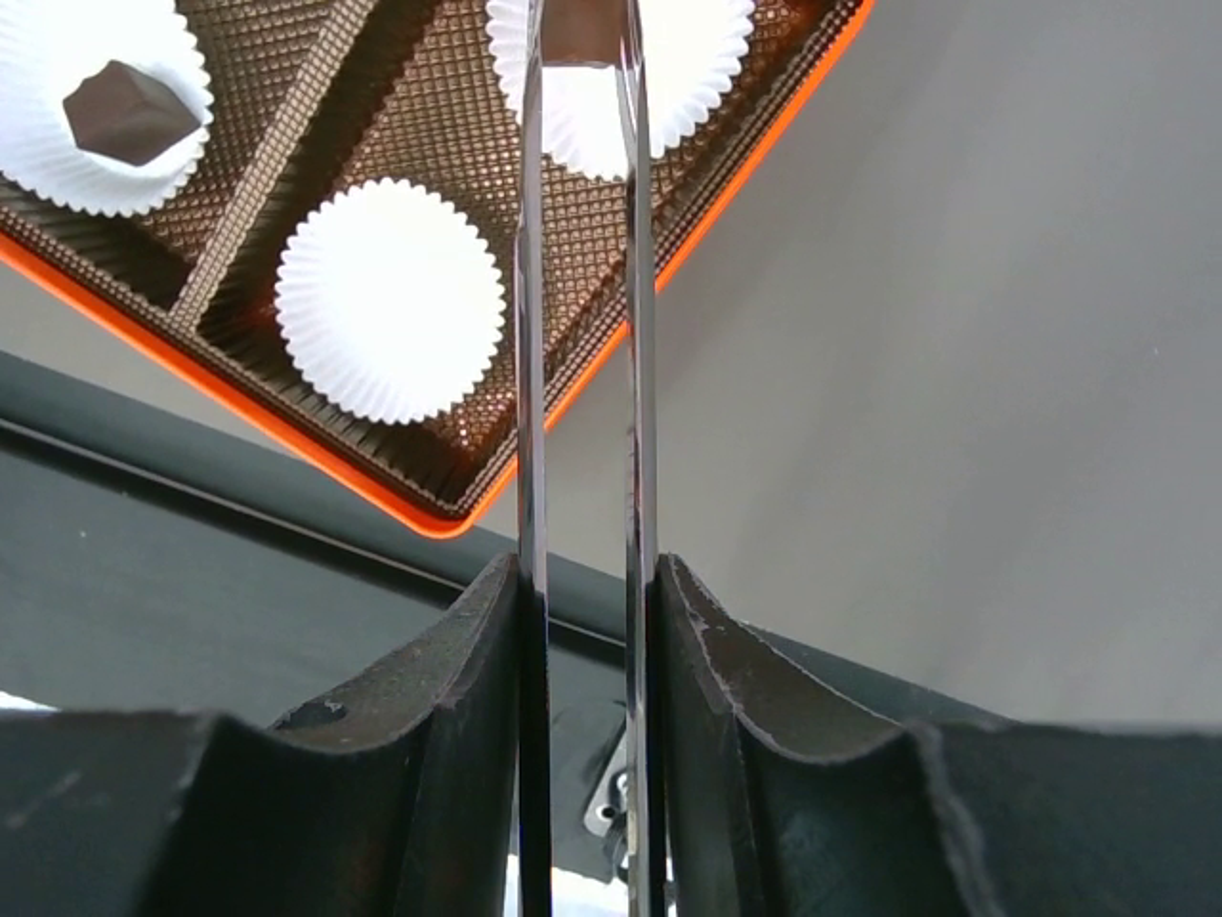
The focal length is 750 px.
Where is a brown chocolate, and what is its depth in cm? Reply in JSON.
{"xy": [125, 115], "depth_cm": 22.0}
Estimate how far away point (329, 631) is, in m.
0.314
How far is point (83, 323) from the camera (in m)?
0.274
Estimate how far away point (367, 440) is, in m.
0.243
